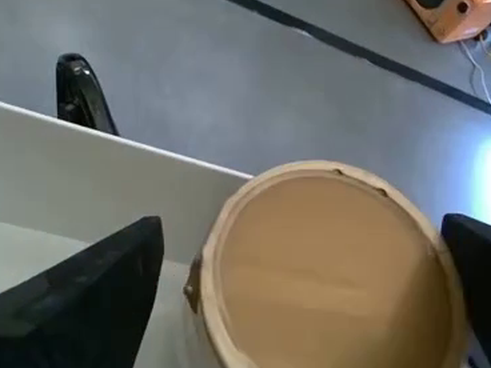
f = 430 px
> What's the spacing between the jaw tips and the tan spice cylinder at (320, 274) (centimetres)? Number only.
1.1
